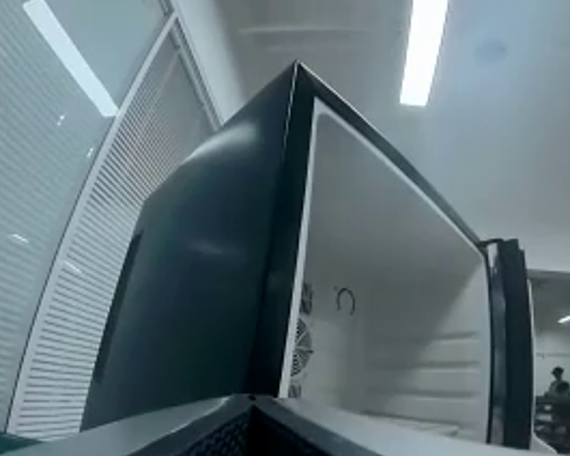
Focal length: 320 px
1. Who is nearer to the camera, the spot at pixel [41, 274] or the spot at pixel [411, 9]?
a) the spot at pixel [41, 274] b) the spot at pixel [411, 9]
a
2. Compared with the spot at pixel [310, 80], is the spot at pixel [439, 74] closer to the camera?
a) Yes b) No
b
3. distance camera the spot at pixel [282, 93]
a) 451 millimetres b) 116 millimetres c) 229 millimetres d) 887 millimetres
c
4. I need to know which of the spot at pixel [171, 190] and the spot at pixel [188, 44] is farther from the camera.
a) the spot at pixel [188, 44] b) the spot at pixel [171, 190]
a
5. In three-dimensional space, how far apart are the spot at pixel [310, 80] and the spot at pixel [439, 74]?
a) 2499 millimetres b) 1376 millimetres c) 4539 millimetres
a
